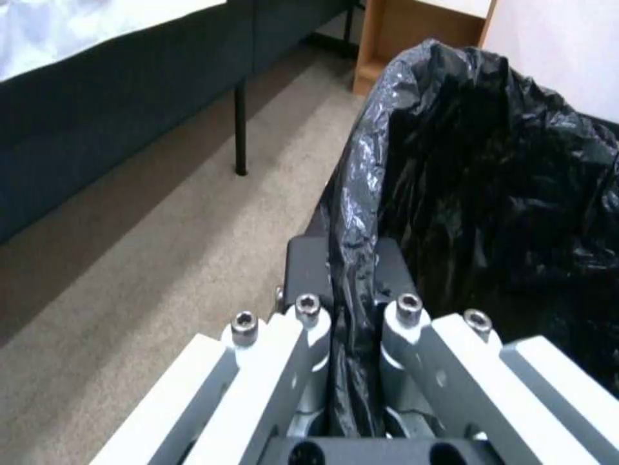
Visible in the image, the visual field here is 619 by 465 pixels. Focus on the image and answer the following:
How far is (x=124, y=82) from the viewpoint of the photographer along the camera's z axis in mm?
366

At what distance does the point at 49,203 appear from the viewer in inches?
12.68

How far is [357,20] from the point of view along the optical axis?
147.7 cm

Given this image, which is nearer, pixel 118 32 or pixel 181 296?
pixel 118 32

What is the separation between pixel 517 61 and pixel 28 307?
1.658m

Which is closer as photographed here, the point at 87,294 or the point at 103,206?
the point at 87,294

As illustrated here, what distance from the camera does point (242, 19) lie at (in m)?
0.569

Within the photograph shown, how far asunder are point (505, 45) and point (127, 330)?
153.5 centimetres

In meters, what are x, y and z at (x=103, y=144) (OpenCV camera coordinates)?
(-0.236, -0.076, 0.362)

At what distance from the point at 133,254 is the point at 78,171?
25.1 cm

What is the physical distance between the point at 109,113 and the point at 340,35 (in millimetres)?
1365

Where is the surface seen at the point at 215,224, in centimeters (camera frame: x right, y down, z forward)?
(-19.0, -1.2, 65.0)

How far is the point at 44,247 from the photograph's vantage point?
552mm

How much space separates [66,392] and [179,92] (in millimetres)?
340

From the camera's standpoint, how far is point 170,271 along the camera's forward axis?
0.556m

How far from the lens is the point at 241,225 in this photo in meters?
0.658

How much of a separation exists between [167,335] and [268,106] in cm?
71.4

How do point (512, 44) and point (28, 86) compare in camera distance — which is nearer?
point (28, 86)

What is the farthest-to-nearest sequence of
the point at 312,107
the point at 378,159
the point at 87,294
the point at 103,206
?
the point at 312,107, the point at 103,206, the point at 87,294, the point at 378,159

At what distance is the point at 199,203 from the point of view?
2.248ft

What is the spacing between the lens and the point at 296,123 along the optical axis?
0.994 meters

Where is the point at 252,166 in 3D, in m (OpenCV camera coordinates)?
(-0.140, -0.125, 0.802)

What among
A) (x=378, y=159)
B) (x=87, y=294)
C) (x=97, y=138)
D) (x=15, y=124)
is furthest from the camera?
(x=87, y=294)
